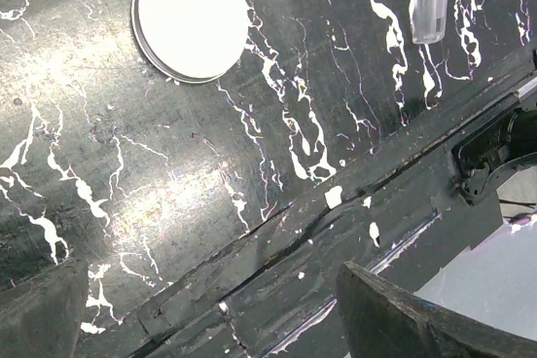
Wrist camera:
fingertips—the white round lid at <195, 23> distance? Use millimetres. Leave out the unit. 207
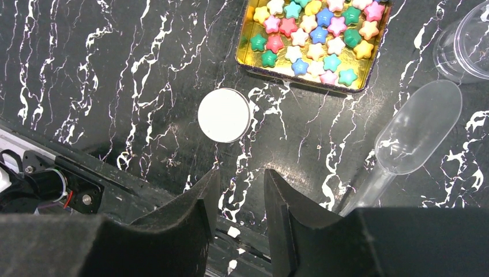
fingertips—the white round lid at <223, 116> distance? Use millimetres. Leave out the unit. 244
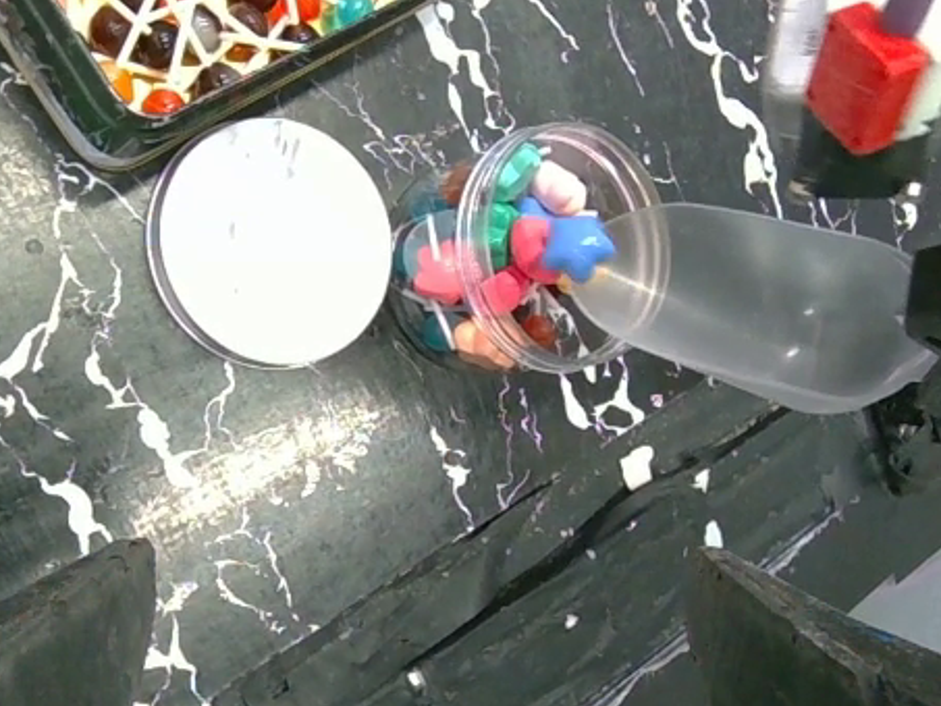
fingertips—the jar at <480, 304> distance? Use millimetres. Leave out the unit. 169
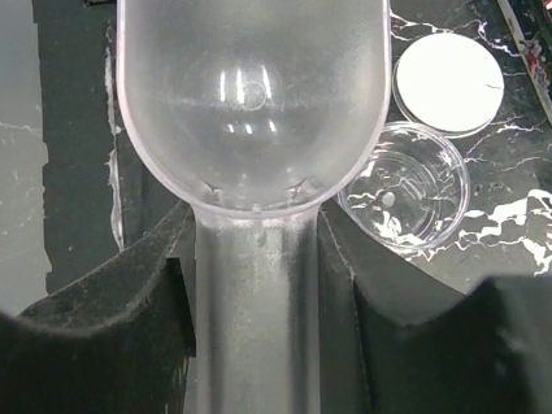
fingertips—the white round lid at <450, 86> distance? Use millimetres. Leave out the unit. 318
